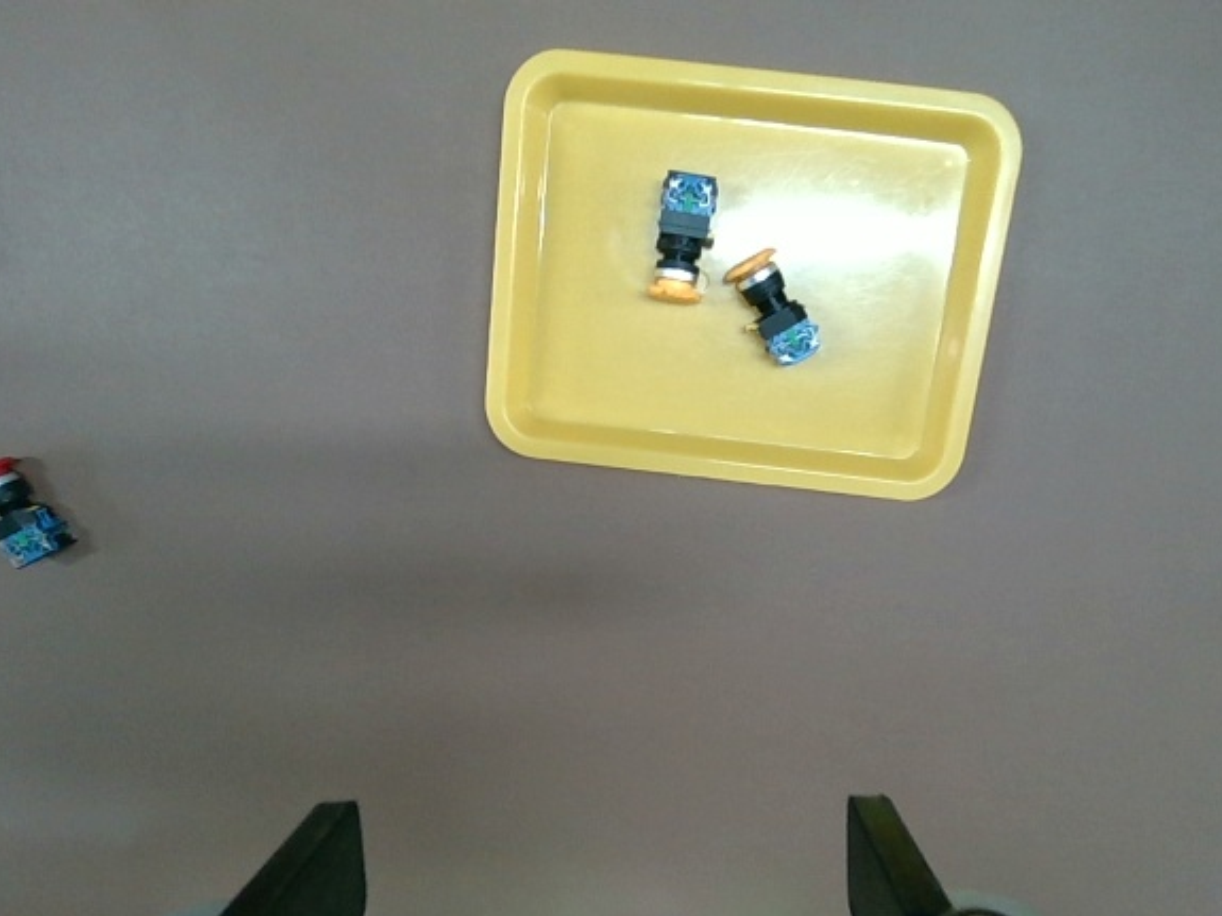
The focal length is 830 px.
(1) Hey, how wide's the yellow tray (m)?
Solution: 0.331
